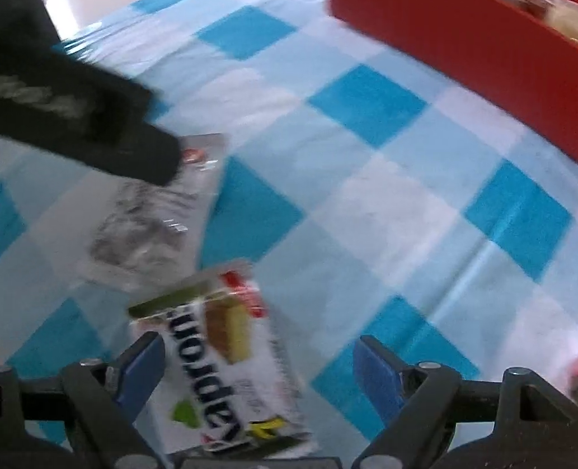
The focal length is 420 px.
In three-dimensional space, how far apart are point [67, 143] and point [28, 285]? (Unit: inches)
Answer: 5.8in
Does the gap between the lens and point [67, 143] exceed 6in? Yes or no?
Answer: no
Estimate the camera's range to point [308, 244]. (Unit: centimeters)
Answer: 19.2cm
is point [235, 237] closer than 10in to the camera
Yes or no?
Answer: yes
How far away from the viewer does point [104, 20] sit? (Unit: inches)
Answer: 11.7in
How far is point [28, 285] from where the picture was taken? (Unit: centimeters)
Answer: 18.5cm
